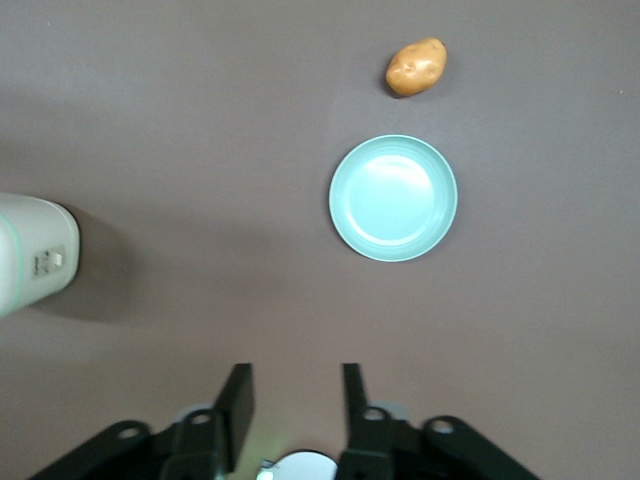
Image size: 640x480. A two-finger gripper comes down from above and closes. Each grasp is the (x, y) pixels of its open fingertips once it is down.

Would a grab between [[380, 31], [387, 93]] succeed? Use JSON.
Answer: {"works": false, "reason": "slips"}

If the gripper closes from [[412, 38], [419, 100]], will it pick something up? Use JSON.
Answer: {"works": true}

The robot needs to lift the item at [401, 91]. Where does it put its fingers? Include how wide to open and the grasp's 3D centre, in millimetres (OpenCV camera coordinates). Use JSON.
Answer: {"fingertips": [[406, 41], [424, 98]], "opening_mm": 86, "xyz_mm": [136, -255, 572]}

